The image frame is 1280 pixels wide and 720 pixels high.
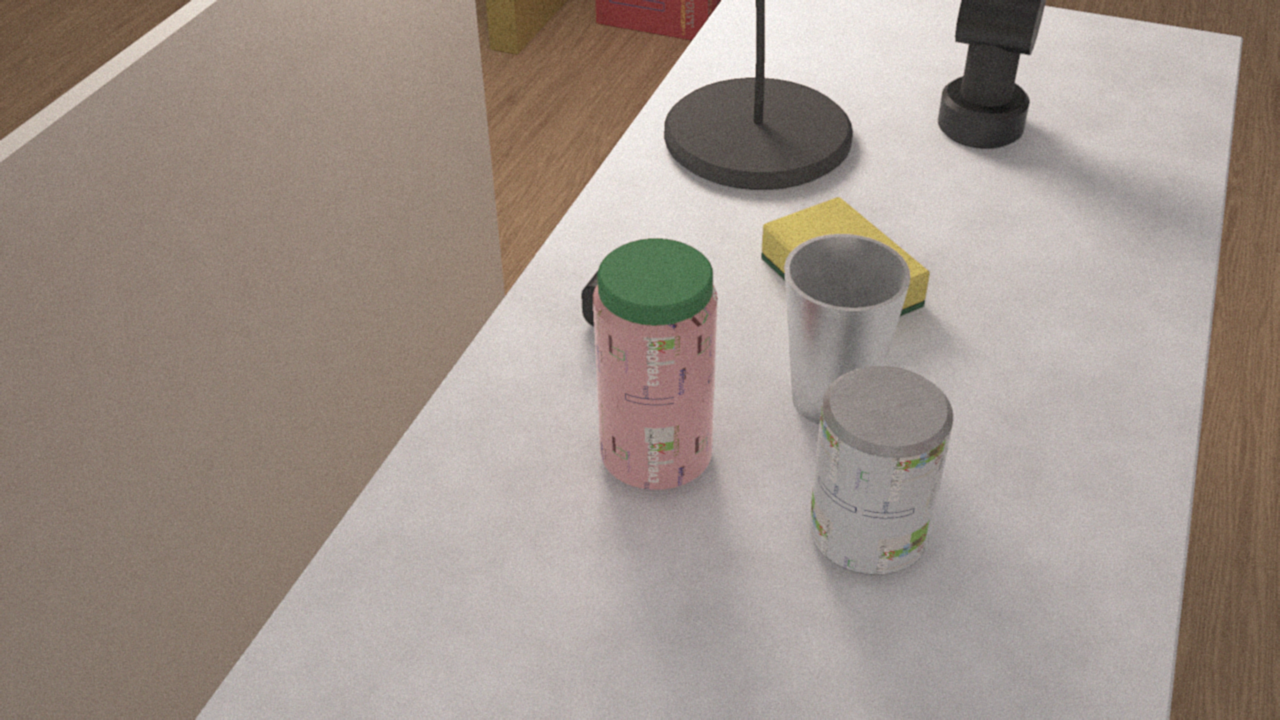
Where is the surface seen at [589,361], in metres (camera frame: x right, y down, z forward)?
(-0.036, 0.001, 0.947)

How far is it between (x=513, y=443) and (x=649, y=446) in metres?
0.112

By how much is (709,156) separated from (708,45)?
22.3 centimetres

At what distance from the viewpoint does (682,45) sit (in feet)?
8.339

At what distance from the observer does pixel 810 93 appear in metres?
1.183

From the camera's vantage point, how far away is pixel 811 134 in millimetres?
1133

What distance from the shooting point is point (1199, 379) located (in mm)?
926

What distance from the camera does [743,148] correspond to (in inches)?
44.02

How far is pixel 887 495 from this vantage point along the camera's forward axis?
2.453 ft

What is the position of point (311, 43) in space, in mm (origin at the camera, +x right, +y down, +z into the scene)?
(-322, -311, 1302)

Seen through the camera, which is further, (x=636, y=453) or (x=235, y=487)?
(x=235, y=487)

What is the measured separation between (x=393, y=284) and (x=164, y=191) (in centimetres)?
45.6

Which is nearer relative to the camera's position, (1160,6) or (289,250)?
(289,250)

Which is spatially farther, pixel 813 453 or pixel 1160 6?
pixel 1160 6

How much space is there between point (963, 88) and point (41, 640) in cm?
92.1

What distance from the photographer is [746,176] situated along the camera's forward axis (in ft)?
3.584

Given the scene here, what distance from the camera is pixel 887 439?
2.399ft

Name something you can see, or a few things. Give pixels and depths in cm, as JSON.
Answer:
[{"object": "cup", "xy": [835, 329], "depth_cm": 82.5}]
